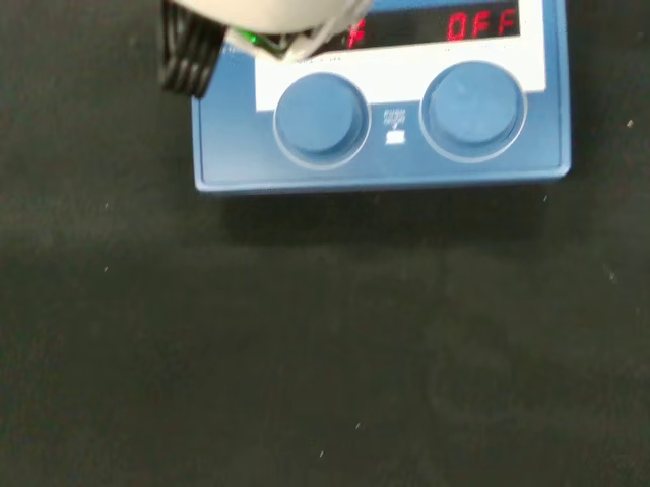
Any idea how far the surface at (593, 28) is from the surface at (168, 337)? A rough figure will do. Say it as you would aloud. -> ten inches
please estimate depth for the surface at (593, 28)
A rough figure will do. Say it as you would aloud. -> twelve inches
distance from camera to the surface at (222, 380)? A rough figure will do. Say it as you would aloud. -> ten inches
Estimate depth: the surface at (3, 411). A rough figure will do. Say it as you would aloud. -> eleven inches
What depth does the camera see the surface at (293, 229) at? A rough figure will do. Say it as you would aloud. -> eleven inches
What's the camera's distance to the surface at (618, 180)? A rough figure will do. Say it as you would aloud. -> eleven inches
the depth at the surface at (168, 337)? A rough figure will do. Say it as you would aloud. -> eleven inches
